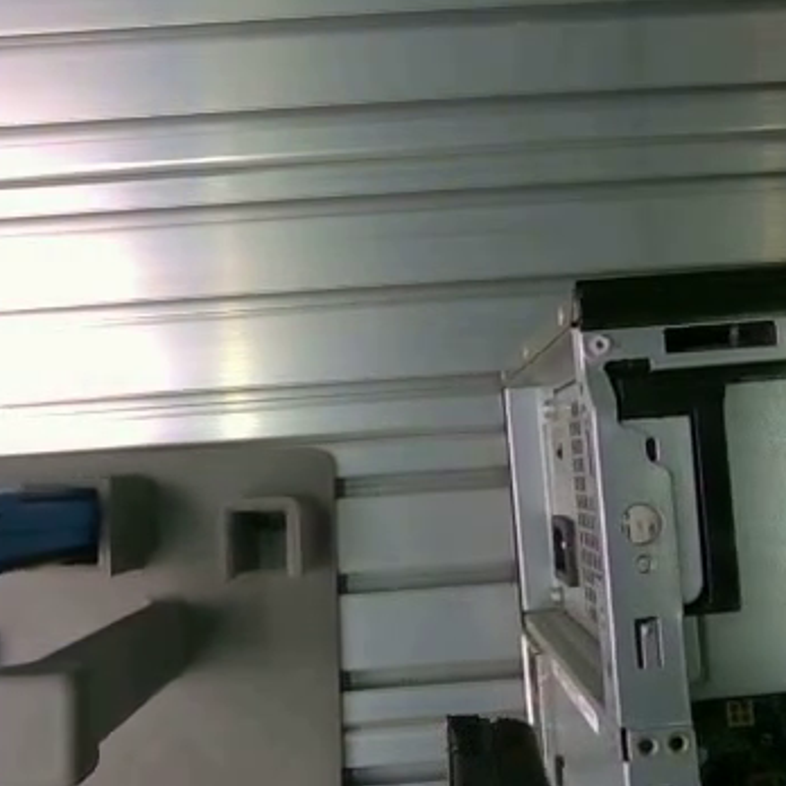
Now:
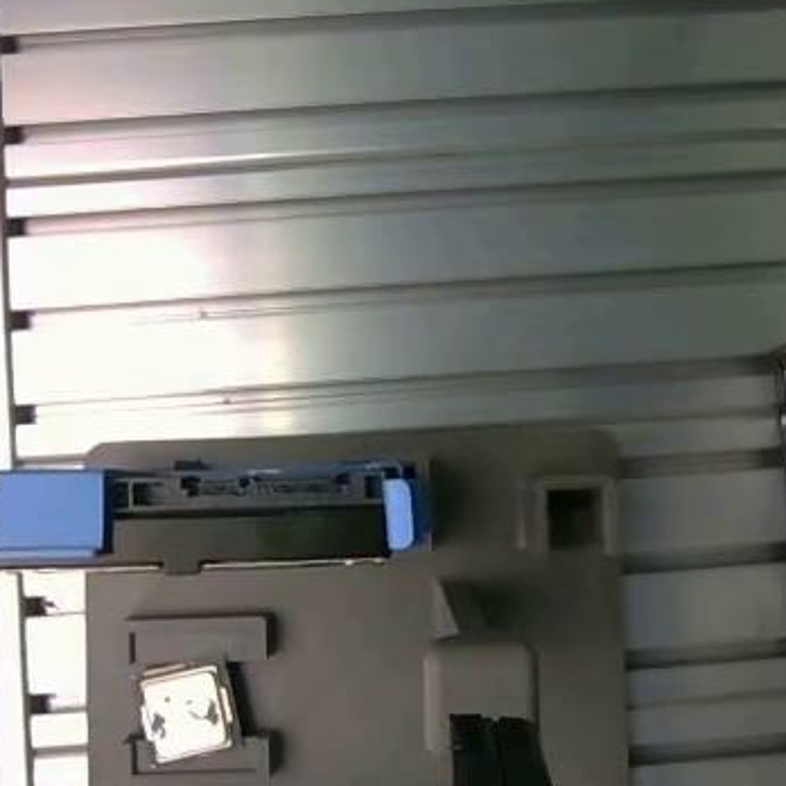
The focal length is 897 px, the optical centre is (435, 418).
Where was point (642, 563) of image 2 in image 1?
[362, 583]
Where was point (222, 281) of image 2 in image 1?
out of view
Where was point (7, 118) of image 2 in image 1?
out of view
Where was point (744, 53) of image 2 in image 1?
[478, 68]
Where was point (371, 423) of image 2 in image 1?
[93, 442]
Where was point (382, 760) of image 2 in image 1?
[93, 780]
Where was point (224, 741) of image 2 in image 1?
out of view
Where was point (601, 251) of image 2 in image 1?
[328, 269]
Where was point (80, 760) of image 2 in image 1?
out of view
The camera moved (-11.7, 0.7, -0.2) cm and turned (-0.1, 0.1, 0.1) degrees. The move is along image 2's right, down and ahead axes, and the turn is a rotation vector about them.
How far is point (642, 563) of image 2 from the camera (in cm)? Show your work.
Match in image 1: (362, 583)
Lens distortion: small
Corrected for the turn = (362, 583) rotated by (0.1, -0.1, -0.1) degrees = (361, 582)
Parallax in x = 361 − 642 = -281 px
Pixels from centre = 361 − 435 = -74 px
Depth = (focal length × move right − pixels from centre × move ahead) ÷ parallax = (897 × (-11.7) − (-74) × (-0.2)) ÷ (-281) = (-10494.9 − 14.8) ÷ (-281) = -10509.7 ÷ (-281) = 37.4 cm
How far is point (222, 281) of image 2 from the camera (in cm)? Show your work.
Match in image 1: out of view, so can't triangulate
Depth by eye ≈ 37.5 cm
